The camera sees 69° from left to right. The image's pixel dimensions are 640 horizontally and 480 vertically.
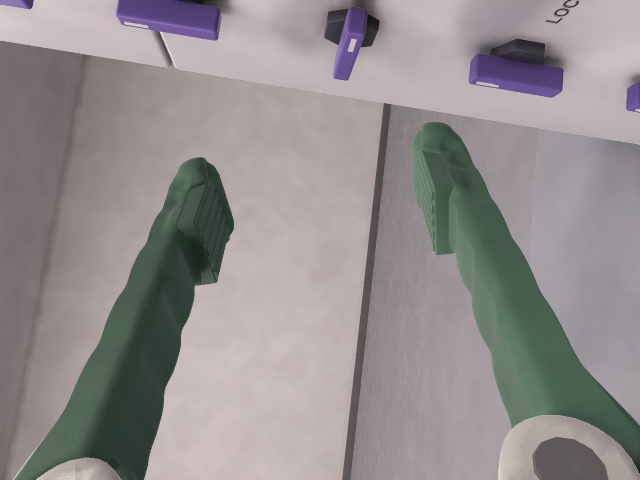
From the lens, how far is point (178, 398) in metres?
4.518

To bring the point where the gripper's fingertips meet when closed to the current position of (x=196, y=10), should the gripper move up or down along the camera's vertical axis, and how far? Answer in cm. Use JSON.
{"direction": "up", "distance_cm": 7.6}

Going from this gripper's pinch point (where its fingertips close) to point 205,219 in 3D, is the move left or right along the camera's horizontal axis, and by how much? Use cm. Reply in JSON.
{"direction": "left", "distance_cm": 3.7}

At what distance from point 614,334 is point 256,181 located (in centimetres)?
458.4

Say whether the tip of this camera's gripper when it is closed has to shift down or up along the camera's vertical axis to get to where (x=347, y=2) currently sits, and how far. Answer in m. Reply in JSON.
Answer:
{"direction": "up", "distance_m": 0.077}

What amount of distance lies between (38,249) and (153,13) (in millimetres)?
4874

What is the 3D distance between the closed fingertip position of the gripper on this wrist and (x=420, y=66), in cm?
10.5

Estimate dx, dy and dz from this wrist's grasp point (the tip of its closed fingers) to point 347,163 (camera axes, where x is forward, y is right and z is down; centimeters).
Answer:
(476.7, 29.1, -78.7)

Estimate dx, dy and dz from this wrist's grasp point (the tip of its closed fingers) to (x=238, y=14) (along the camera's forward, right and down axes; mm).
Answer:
(36, -36, -81)

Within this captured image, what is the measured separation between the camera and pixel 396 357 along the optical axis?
3.579 metres

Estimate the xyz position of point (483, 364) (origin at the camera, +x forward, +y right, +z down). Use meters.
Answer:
(2.166, 0.757, 0.577)

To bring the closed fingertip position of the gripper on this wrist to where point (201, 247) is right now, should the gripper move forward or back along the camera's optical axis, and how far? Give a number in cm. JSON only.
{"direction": "back", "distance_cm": 2.8}

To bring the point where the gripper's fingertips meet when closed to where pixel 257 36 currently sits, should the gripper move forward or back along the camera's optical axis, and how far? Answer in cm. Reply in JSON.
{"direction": "forward", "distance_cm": 5.3}

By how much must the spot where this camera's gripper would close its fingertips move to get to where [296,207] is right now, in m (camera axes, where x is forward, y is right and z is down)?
(4.661, -0.242, -0.315)

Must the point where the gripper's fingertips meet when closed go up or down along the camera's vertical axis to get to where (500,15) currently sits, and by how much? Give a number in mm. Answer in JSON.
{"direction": "up", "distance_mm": 70}

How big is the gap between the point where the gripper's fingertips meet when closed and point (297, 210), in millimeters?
4673

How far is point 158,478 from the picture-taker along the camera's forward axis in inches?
174.18

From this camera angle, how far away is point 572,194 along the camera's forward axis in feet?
1.495

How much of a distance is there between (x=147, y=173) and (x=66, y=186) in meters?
0.784

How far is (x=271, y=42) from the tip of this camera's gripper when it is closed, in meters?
0.098
